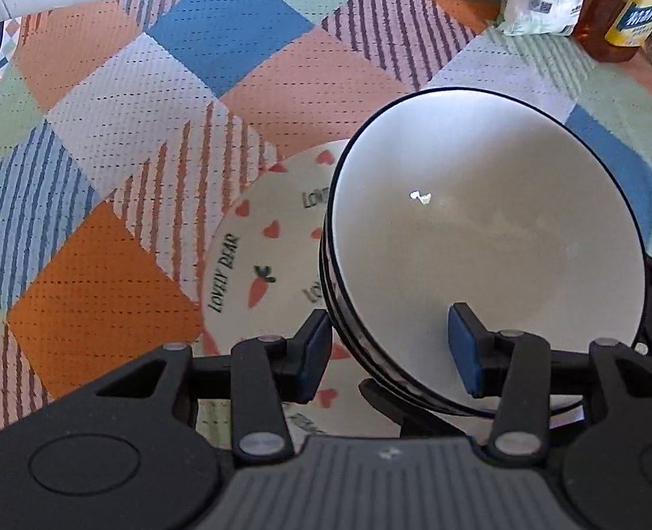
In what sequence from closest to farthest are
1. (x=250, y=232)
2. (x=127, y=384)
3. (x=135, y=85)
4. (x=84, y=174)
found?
(x=127, y=384), (x=250, y=232), (x=84, y=174), (x=135, y=85)

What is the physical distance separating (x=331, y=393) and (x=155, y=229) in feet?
0.547

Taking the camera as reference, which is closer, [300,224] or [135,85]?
[300,224]

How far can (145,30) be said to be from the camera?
35.9 centimetres

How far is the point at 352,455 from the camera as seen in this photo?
6.2 centimetres

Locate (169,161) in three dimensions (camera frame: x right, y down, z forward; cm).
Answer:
(-12.2, -7.6, 31.5)

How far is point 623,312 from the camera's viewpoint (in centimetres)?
14.2

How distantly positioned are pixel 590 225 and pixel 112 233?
0.300m

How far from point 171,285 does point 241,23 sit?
253mm

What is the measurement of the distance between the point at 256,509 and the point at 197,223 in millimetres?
267

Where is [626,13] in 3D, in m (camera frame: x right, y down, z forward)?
(0.310, -0.260, 0.319)

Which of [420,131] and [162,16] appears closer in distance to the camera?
[420,131]

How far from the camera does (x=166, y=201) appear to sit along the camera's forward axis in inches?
11.97

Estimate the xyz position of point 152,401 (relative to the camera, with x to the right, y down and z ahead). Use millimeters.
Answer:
(-33, 26, 76)

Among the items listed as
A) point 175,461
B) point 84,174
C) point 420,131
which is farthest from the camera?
point 84,174

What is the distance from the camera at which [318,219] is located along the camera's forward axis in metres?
0.280

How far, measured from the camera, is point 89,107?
327 mm

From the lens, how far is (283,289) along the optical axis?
0.866 feet

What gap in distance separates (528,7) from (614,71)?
0.144 m

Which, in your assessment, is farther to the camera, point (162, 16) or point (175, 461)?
point (162, 16)

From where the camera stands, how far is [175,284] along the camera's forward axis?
0.935ft

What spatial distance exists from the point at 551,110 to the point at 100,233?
1.331 feet

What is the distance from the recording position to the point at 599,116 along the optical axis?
361 millimetres
